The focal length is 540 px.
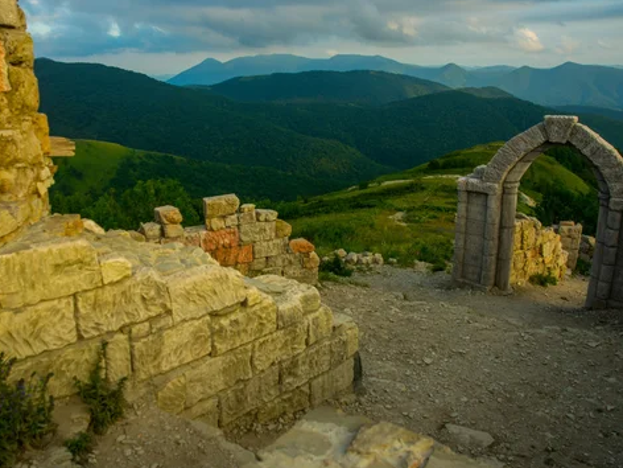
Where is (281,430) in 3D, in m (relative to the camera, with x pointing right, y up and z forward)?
(-0.33, -2.15, 5.93)

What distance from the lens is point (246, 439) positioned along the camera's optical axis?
5628 mm

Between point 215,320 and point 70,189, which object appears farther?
point 70,189

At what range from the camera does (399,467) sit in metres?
3.76

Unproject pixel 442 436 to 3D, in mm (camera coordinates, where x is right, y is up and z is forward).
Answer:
(1581, -2451, 6665)

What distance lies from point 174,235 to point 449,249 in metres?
10.7

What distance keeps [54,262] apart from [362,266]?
12332 millimetres

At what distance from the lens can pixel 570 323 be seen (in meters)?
11.9

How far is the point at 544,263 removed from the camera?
16140 millimetres

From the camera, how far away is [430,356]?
918 cm

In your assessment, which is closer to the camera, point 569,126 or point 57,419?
point 57,419

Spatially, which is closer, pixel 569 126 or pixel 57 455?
pixel 57 455

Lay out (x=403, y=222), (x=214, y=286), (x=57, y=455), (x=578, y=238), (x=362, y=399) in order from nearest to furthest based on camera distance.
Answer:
1. (x=57, y=455)
2. (x=214, y=286)
3. (x=362, y=399)
4. (x=578, y=238)
5. (x=403, y=222)

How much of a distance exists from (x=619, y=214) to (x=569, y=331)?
2996 mm

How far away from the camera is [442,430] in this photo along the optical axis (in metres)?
6.82

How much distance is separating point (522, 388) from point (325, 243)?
43.1ft

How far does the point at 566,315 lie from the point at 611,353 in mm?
2822

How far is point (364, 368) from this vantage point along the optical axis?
8.48 metres

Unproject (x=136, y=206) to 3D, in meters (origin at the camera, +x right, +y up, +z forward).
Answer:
(-7.45, 1.15, 22.47)

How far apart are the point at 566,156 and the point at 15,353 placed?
59.7m

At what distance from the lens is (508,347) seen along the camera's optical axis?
388 inches

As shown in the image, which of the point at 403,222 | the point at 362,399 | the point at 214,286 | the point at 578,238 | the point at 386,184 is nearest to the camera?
the point at 214,286

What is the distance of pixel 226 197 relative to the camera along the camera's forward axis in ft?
40.5
